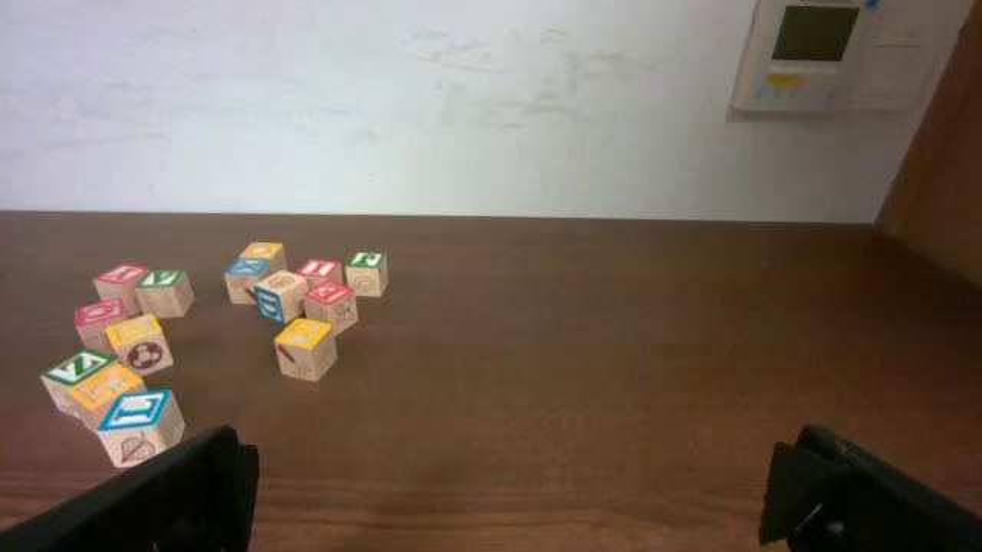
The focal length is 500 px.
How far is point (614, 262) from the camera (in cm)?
54.0
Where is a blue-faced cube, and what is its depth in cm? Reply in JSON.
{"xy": [141, 428], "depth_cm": 27.7}
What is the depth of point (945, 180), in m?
0.59
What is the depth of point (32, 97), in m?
0.54
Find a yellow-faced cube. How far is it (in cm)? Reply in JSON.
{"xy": [304, 342], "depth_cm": 34.8}
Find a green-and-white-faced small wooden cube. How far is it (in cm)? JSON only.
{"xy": [365, 269], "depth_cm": 44.7}
